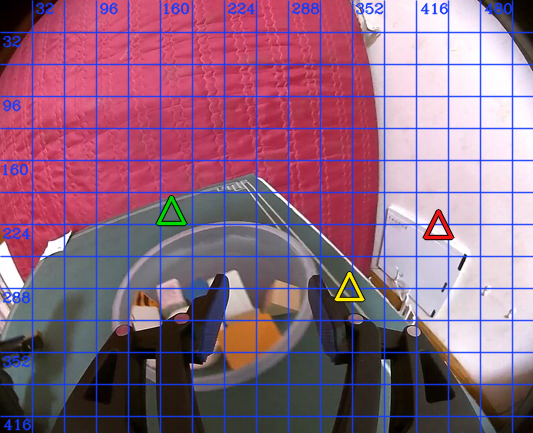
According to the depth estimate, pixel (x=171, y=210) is 46.0 cm from the camera.
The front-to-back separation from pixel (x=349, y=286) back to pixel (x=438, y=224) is 32.8 cm.
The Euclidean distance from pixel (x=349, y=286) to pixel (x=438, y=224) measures 60.9 cm.
